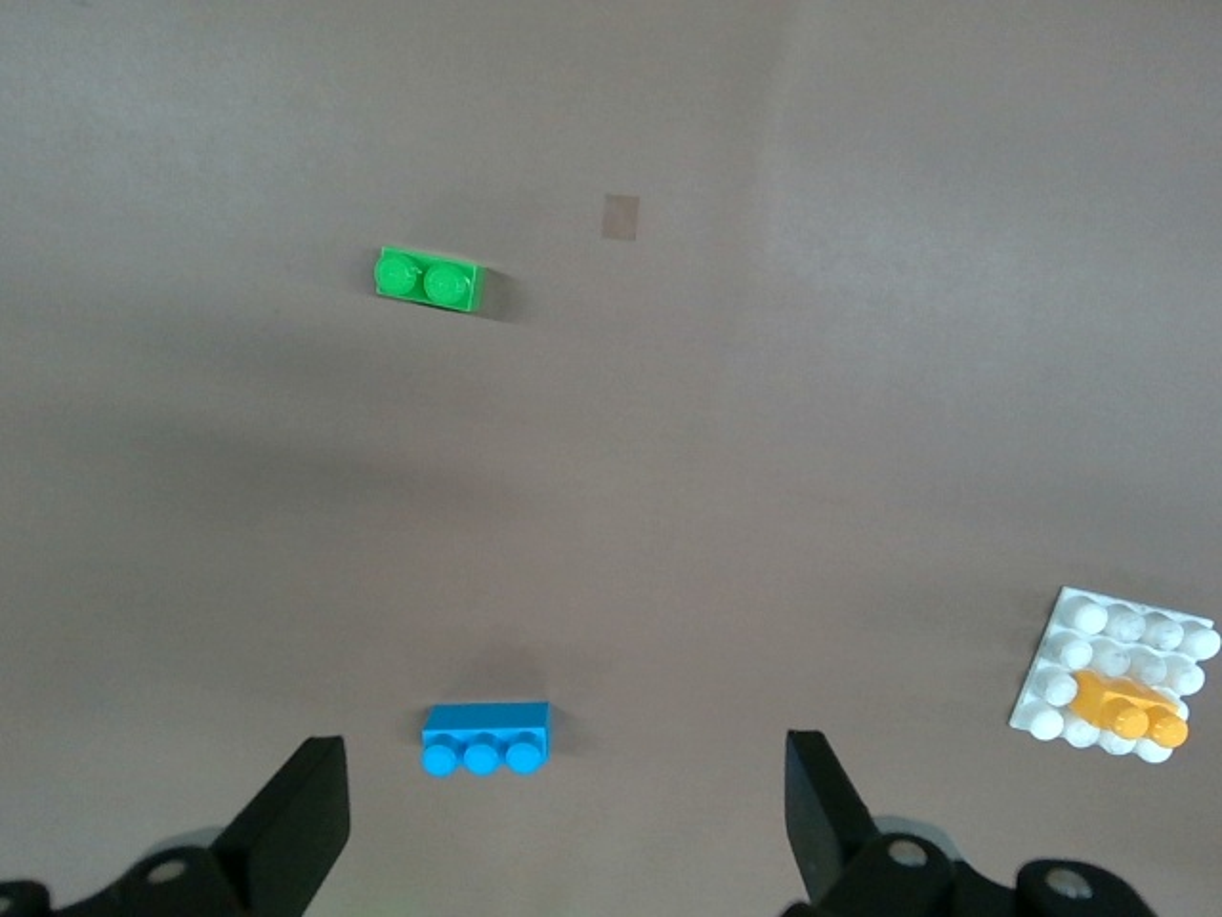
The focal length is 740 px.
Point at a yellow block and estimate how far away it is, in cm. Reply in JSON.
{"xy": [1125, 709], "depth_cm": 56.4}
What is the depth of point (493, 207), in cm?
51.1
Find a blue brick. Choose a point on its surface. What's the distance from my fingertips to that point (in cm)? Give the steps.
Where the fingertips would meet: pixel (570, 746), depth ≈ 16.4 cm
Blue brick: pixel (485, 738), depth ≈ 57.5 cm
Ahead = object depth - fingertip depth = 57.5 - 16.4 = 41.1 cm
Right of the fingertips ≈ -9.2 cm
Down from the fingertips ≈ 14.9 cm
Distance = √(ahead² + right² + down²) = √(41.1² + (-9.2)² + 14.9²) = 44.7 cm
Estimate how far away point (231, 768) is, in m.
0.617
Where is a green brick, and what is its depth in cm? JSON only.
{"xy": [428, 279], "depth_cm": 48.0}
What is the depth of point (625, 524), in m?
0.568
